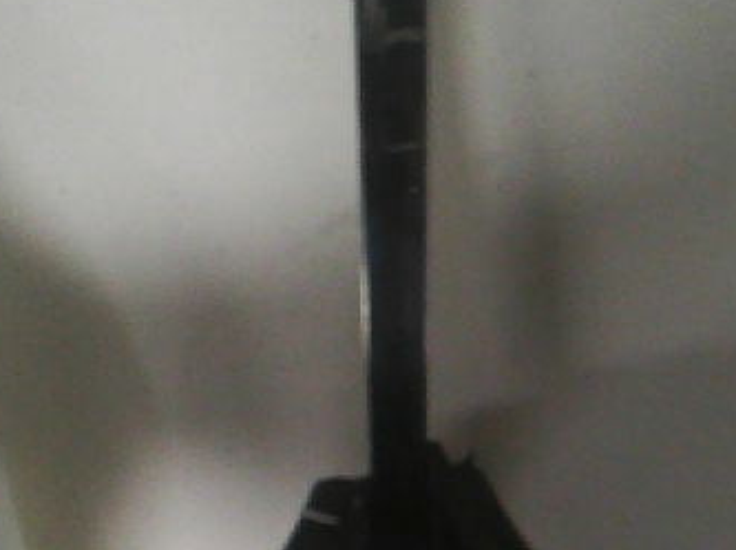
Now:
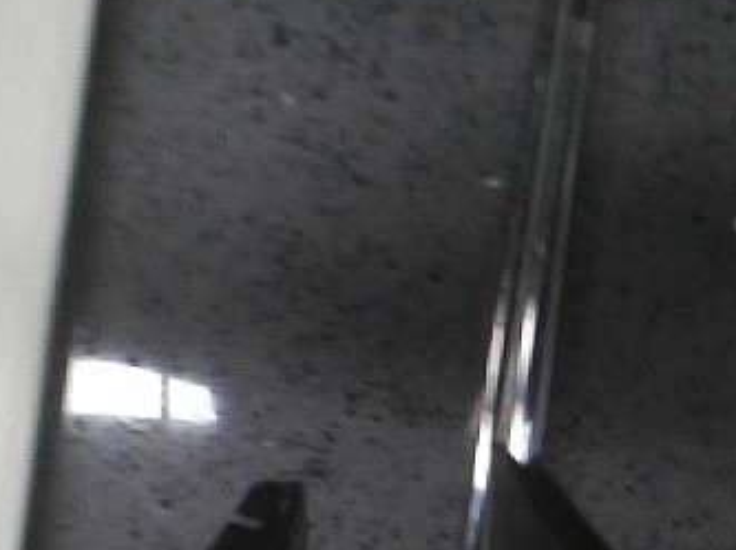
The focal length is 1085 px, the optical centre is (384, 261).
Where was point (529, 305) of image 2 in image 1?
out of view
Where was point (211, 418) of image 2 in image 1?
out of view
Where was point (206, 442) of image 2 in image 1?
out of view
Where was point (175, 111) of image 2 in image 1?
out of view
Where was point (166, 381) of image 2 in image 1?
out of view
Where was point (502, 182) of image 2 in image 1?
out of view
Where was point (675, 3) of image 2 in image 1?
out of view
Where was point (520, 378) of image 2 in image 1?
out of view
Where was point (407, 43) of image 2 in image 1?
out of view
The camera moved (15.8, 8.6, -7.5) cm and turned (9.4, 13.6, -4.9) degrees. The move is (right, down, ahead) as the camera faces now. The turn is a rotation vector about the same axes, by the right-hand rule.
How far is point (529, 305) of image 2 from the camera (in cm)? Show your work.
Match in image 1: out of view, so can't triangulate
Estimated depth ≈ 22.3 cm
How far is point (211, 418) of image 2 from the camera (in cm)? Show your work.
Match in image 1: out of view, so can't triangulate
Estimated depth ≈ 21.9 cm
